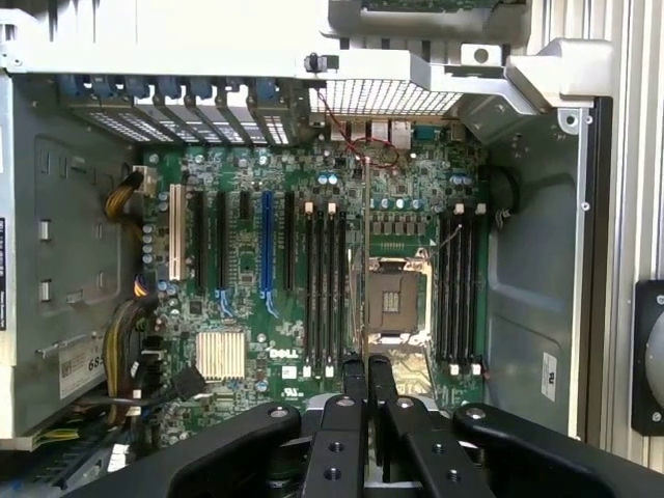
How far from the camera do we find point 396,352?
382 millimetres

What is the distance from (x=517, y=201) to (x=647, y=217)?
0.616 ft

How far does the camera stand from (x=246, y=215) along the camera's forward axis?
1.227 feet

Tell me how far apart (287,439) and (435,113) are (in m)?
0.30

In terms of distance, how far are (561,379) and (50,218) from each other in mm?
348

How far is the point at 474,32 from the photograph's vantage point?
1.288ft

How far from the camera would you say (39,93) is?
9.71 inches

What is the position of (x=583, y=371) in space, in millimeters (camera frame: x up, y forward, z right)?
(-70, 238, 148)

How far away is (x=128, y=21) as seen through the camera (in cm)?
38.4

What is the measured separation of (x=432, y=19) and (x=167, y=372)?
0.42 metres

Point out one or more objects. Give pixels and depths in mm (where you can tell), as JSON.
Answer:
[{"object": "ram", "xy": [365, 260]}, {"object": "motherboard", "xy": [250, 312], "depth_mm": 383}, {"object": "socket", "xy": [394, 301], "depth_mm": 384}]

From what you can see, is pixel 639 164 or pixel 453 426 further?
pixel 639 164

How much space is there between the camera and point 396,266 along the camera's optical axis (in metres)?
0.38

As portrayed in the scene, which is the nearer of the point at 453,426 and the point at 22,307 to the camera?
the point at 453,426

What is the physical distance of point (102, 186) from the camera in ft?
1.05

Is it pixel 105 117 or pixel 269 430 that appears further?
pixel 105 117

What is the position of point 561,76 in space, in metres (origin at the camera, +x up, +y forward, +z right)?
(0.103, 0.235, 0.134)

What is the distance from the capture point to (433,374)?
1.270 ft
